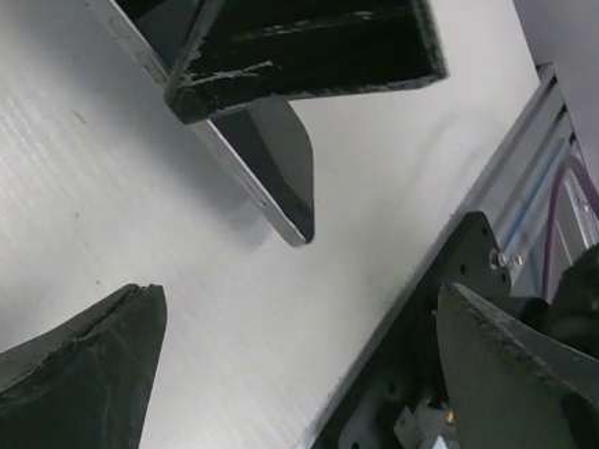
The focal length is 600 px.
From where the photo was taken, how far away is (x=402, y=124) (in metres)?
0.34

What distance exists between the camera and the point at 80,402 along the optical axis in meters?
0.10

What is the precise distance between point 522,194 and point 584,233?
0.14 meters

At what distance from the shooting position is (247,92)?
0.561ft

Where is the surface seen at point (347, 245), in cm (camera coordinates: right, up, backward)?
(2.4, -1.1, -29.9)

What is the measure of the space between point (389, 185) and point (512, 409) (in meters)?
0.24

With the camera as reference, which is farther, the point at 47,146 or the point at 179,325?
the point at 179,325

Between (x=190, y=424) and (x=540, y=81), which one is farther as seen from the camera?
(x=540, y=81)

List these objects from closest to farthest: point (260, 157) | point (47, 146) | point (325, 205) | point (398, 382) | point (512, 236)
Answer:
point (47, 146), point (260, 157), point (325, 205), point (398, 382), point (512, 236)

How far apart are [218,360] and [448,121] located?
0.740 ft

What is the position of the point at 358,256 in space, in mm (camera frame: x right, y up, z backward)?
(30, -16, -305)

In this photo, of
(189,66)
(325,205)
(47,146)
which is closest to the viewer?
(189,66)

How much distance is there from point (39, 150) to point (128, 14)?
2.31 inches

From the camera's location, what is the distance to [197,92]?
0.566ft

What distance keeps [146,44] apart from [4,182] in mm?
63

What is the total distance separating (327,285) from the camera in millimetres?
286

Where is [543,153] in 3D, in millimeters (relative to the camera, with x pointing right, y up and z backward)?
(200, 58, -489)

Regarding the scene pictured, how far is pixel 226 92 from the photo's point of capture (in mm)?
171

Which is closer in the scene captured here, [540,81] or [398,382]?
[398,382]

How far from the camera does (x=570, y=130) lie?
546mm

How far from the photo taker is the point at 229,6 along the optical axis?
150 mm

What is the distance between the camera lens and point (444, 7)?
38.5 cm

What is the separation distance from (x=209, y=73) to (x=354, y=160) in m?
0.15
